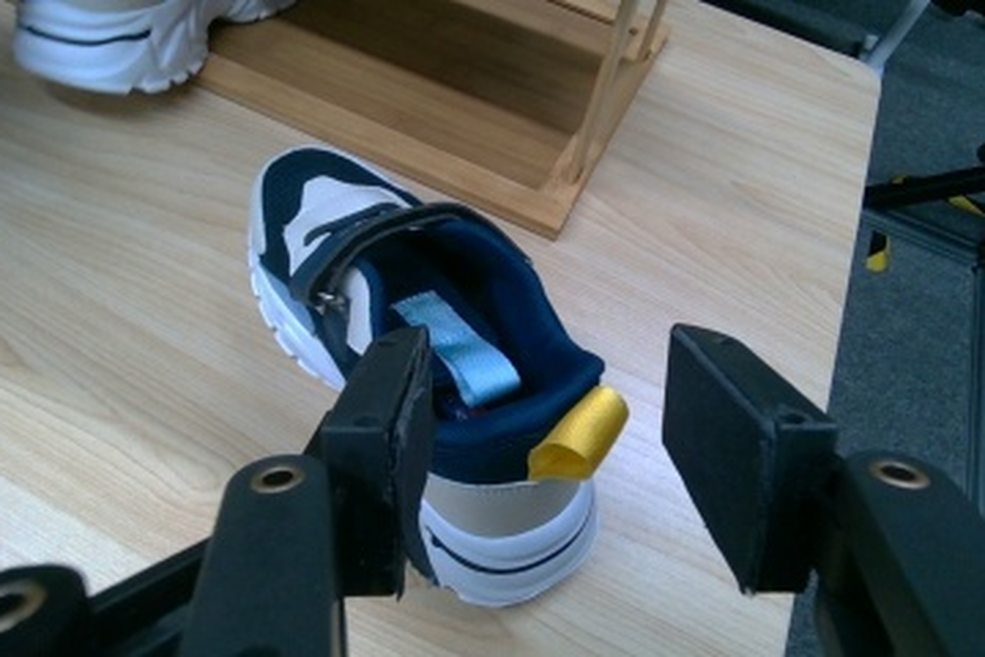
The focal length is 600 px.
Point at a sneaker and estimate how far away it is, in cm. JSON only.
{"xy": [493, 526], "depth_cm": 19.7}
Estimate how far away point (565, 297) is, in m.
0.309
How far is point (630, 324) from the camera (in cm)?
30.5
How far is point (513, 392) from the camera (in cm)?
21.6
